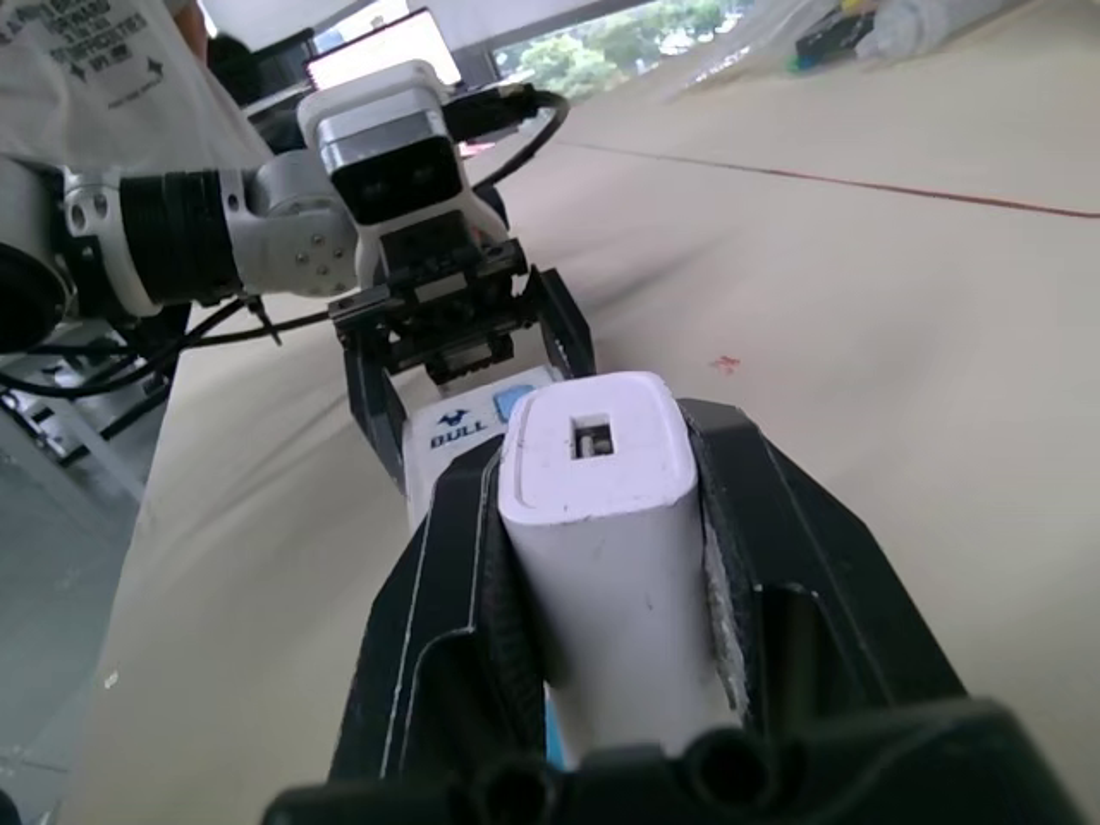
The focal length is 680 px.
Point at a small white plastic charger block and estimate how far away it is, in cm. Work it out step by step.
Position in the image: (597, 506)
Edges: (530, 580), (702, 555)
Apparent size = √((702 − 530)² + (580 − 555)²) = 174 px
Real size ≈ 1.9 cm
Distance = focal length × real size ÷ apparent size = 680 × 1.9 ÷ 174 = 7.4 cm
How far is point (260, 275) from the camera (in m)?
0.308
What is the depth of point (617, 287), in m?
0.350
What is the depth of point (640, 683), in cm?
7.8
